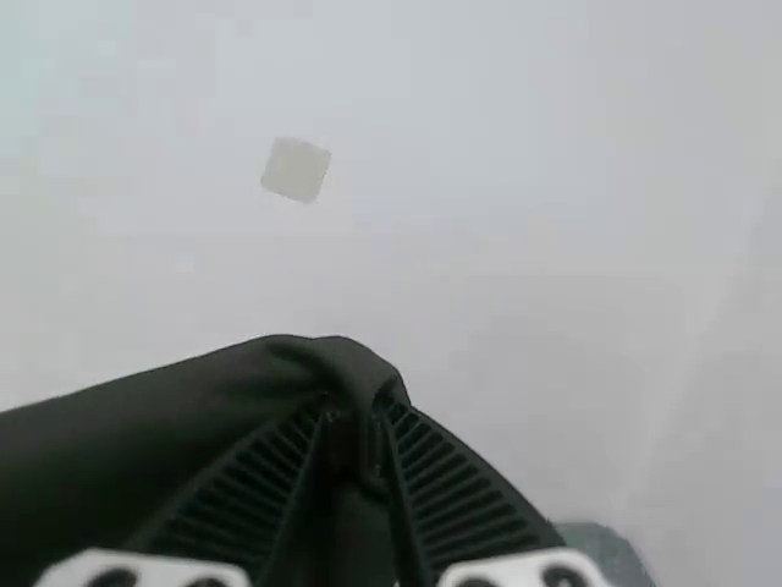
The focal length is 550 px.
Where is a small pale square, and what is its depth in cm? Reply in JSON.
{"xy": [296, 169], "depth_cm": 54.7}
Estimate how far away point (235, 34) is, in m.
0.498
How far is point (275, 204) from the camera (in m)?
0.556
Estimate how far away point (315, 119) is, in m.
0.534
